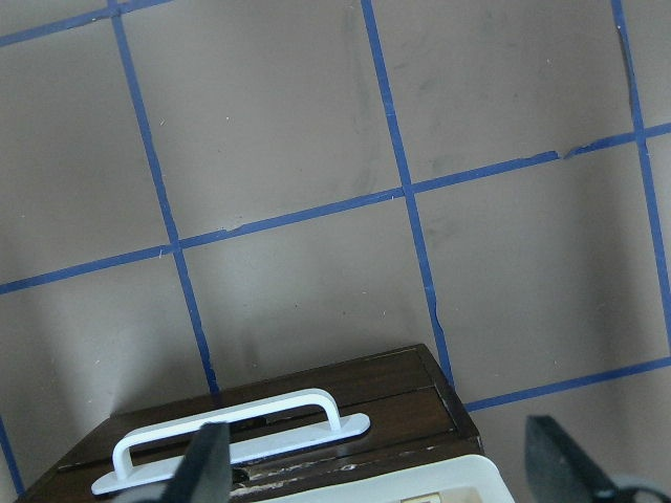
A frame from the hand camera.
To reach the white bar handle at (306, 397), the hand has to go left.
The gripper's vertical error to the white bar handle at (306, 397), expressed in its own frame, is 6.8 cm down.
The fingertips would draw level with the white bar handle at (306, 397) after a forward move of 18.4 cm.
